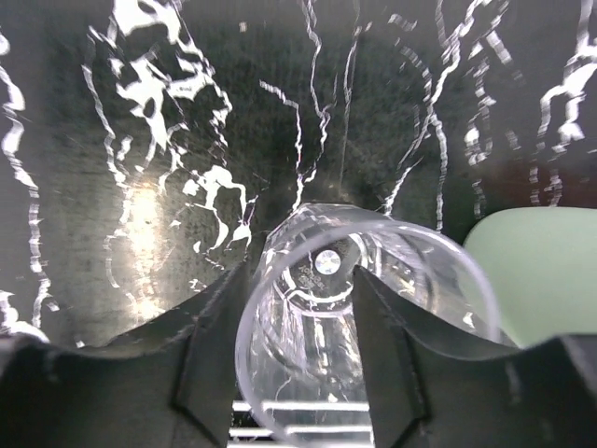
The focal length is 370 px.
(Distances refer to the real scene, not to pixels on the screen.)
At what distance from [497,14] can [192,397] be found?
21.2 centimetres

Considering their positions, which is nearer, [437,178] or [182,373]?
[182,373]

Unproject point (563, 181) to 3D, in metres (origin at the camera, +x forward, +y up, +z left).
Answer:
(0.203, 0.026, -0.147)

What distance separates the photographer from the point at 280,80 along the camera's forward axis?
0.574ft

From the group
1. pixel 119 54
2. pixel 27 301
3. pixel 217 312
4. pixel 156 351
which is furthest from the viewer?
pixel 27 301

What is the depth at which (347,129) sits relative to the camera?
184mm

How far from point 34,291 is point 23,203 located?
0.151ft

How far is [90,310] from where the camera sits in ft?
0.63

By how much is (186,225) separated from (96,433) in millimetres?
143

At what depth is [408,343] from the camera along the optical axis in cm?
7.5

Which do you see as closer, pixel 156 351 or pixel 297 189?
pixel 156 351

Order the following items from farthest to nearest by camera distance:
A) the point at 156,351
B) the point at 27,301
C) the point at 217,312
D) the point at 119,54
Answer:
the point at 27,301, the point at 119,54, the point at 217,312, the point at 156,351

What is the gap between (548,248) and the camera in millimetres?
141

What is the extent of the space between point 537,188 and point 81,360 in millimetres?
228

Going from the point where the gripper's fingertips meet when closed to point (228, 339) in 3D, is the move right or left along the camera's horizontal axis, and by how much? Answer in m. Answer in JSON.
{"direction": "left", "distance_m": 0.021}

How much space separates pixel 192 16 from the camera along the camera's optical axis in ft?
0.54

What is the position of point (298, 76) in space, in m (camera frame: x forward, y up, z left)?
(0.175, 0.073, 0.002)

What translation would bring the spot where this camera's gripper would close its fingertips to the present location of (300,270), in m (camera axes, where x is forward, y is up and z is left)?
(0.046, -0.003, -0.001)

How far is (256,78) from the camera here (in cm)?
17.4

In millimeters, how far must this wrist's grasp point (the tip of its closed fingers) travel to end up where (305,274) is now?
48

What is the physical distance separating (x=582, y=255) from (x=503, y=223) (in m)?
0.06

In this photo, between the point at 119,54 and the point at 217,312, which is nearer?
the point at 217,312

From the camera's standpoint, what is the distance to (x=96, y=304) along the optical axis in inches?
7.50

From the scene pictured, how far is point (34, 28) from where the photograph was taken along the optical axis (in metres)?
0.16

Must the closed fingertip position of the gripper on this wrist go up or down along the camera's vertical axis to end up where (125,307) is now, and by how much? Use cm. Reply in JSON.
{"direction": "down", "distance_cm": 2.3}

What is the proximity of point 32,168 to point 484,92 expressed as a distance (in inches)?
8.94

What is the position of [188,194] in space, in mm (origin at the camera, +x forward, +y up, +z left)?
(183, 17, 57)
